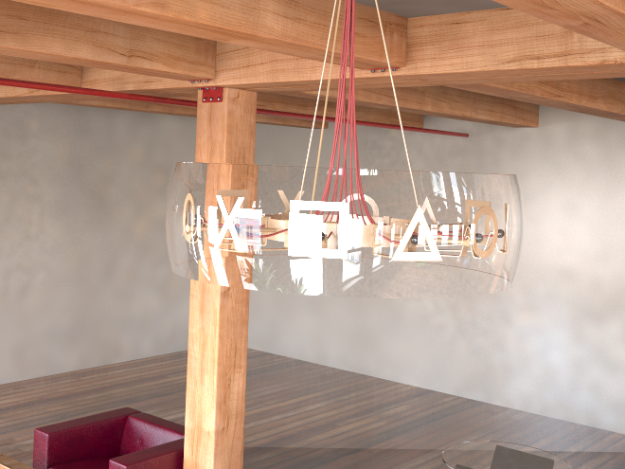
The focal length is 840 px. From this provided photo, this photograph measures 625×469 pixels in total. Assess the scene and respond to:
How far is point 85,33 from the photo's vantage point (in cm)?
459

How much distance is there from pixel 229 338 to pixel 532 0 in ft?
11.7

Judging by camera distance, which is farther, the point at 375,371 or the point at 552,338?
the point at 375,371

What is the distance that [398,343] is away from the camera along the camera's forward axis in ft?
34.5

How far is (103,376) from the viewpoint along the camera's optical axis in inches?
400

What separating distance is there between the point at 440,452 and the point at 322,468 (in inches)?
48.8

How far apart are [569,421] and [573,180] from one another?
255 cm

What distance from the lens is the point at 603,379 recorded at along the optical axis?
8.92 meters

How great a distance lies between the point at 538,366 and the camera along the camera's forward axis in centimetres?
937

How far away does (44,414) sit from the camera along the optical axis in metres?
8.55

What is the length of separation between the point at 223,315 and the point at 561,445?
14.1 feet

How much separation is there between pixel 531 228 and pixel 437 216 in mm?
8069

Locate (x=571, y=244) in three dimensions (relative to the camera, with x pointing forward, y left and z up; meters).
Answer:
(9.07, -2.76, -0.10)

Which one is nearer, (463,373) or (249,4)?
(249,4)

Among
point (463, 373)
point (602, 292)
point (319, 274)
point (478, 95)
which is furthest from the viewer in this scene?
point (463, 373)

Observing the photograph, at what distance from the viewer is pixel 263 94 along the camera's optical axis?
25.9ft

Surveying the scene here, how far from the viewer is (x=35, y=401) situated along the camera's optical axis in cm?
900

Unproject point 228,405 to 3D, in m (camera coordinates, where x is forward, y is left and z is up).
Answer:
(5.74, 0.57, -1.15)

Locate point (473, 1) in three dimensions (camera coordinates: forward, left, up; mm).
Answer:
(3977, -776, 1118)

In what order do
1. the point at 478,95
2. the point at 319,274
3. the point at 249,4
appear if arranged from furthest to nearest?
the point at 478,95 → the point at 249,4 → the point at 319,274

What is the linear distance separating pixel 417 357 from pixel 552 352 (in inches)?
67.8

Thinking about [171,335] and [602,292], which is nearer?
[602,292]

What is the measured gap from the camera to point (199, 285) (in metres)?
5.71
